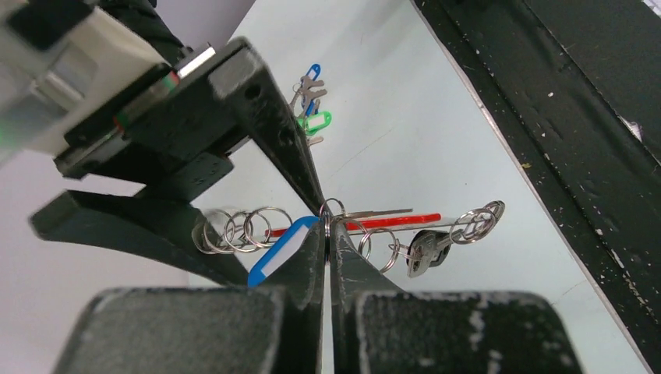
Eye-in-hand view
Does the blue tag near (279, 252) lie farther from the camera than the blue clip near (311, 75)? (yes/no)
No
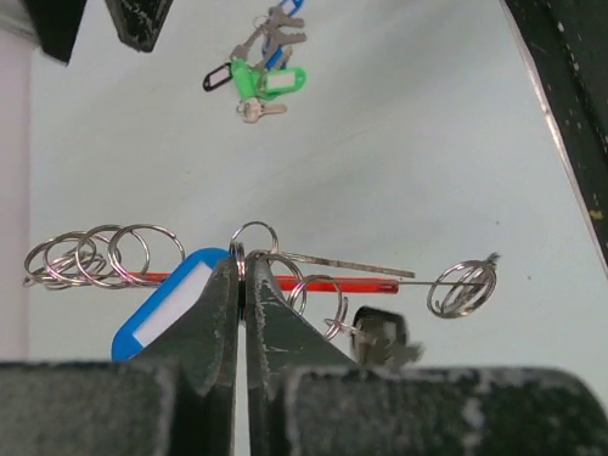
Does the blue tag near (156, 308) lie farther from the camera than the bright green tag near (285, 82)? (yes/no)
No
